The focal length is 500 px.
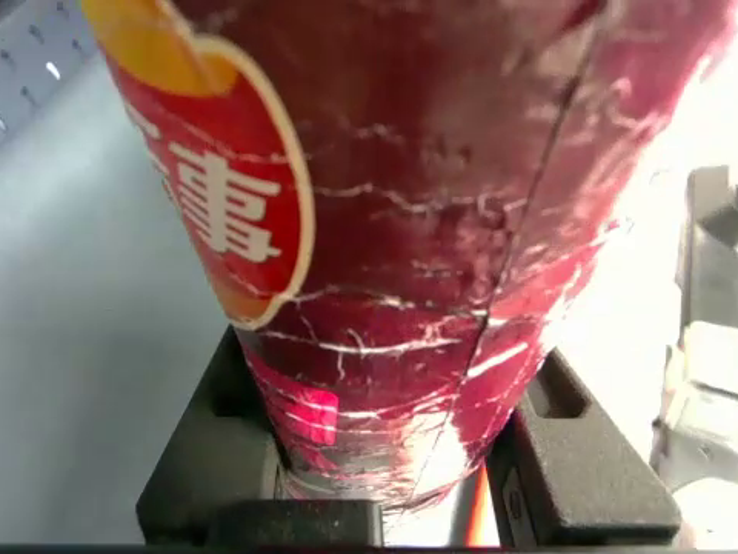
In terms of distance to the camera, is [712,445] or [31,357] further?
[712,445]

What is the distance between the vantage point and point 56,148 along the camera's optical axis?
28.9 cm

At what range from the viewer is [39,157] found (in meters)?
0.285

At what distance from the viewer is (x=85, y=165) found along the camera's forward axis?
285mm

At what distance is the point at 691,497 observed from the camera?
1.114ft

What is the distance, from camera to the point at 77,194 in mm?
275

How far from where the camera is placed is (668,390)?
14.83 inches

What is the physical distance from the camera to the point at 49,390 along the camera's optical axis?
223 mm

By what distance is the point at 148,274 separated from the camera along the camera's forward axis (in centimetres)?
25.5

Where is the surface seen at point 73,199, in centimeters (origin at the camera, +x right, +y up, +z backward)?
(-16.7, 4.4, -27.3)

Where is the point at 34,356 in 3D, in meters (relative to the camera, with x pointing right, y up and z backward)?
(-0.160, -0.038, -0.229)

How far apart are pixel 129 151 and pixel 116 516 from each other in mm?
203

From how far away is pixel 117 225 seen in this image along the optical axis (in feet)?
0.877

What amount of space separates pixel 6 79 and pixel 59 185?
0.217 ft

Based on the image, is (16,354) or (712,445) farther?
(712,445)

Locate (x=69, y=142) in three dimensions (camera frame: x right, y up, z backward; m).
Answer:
(-0.181, 0.081, -0.293)

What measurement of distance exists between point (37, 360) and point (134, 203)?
0.097 m

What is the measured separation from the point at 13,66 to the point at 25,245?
106 mm

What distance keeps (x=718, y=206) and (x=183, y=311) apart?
0.439 meters

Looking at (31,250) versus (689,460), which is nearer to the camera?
(31,250)

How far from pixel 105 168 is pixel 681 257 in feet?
1.477
